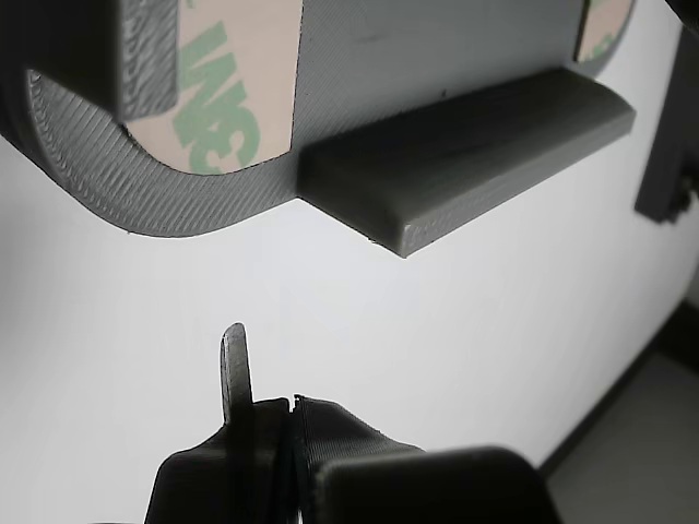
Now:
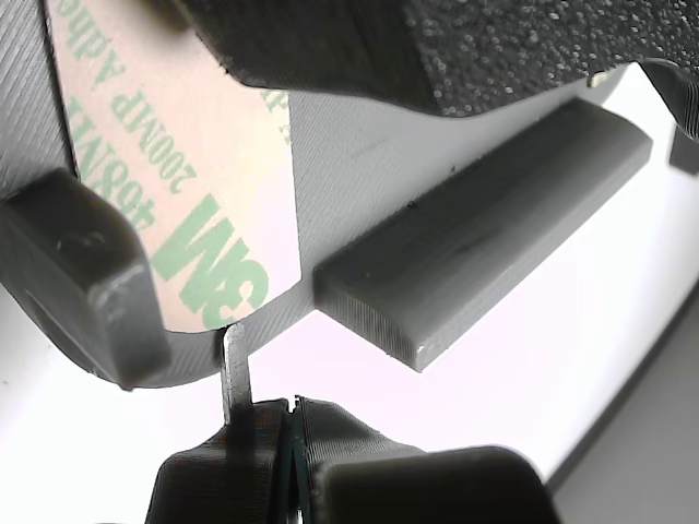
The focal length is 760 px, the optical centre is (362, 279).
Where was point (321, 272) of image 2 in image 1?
[309, 154]
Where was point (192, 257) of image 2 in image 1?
[193, 82]
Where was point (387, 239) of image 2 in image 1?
[376, 136]
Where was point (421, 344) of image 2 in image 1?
[408, 222]
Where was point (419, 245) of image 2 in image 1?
[409, 144]
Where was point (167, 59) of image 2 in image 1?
out of view
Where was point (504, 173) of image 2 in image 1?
[492, 107]
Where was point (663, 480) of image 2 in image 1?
out of view
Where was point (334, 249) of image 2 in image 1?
[324, 133]
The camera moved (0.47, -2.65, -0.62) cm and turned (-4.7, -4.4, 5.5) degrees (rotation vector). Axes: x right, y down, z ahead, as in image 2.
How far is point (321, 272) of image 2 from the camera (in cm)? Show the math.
In image 1: (309, 154)
Lens distortion: small
Corrected for the turn = (309, 154) rotated by (4.7, 4.4, -5.5) degrees = (352, 92)
Shift in y = 92 - 272 = -180 px
Pixels from centre = 92 - 279 = -187 px
Depth = (focal length * move down - pixels from centre * move ahead) / shift = (760 * (-2.65) - (-187) * (-0.62)) / (-180) = (-2014 - 115.94) / (-180) = -2129.94 / (-180) = 11.8 cm
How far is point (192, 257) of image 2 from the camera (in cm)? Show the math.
In image 1: (193, 82)
Lens distortion: too large to triangulate
Depth ≈ 9.2 cm
